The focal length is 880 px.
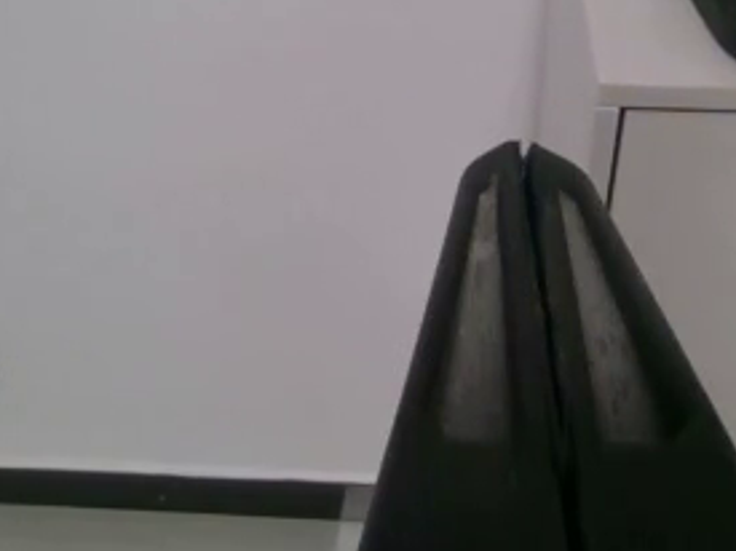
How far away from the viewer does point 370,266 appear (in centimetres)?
62.5

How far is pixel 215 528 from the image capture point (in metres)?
0.841

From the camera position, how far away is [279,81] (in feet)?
1.750

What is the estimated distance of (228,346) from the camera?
69.9 cm

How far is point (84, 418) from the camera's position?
2.555 feet

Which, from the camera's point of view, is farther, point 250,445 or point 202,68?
point 250,445

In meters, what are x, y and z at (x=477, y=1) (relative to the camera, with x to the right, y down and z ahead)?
(0.062, -0.158, 0.484)

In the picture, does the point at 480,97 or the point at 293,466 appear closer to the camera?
the point at 480,97

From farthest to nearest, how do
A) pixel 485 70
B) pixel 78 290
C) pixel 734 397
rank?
pixel 78 290 > pixel 485 70 > pixel 734 397

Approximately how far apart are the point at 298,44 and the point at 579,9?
0.832 ft

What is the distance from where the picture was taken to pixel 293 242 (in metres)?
0.619

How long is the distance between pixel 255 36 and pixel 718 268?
1.062ft

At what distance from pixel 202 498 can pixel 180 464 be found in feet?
0.141

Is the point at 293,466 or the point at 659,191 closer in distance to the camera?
the point at 659,191

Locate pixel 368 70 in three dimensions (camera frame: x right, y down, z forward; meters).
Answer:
(-0.001, -0.125, 0.522)

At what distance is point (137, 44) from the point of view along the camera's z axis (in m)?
0.527

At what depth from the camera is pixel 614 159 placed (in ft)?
0.876

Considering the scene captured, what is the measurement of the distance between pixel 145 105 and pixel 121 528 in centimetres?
45.9

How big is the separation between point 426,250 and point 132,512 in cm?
43.4

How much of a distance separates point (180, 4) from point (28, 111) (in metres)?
0.135

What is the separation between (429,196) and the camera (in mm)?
579

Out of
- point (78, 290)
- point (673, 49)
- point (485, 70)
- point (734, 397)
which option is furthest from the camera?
point (78, 290)

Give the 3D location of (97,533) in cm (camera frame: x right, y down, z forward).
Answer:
(-25.0, 23.8, 84.5)
